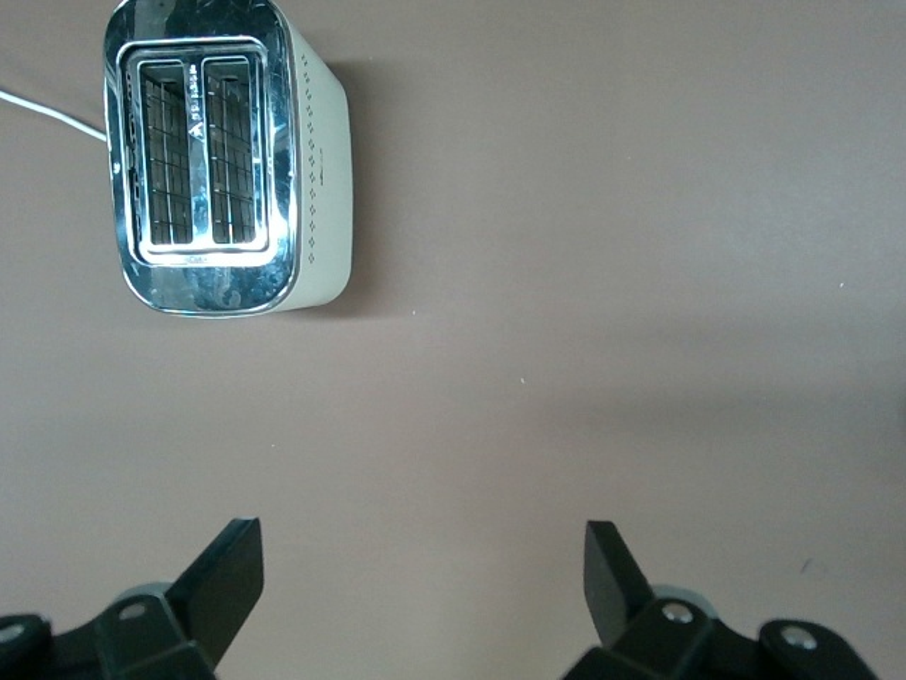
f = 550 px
Before grasping the toaster, does the gripper need to go left? (yes/no)
Answer:
Yes
As seen by the hand camera, should the hand move up or down to line up on the toaster?
Answer:
In the picture, up.
The toaster: how far in front of the fingers, along the direction the hand points?
Answer:
The toaster: 32.3 centimetres.
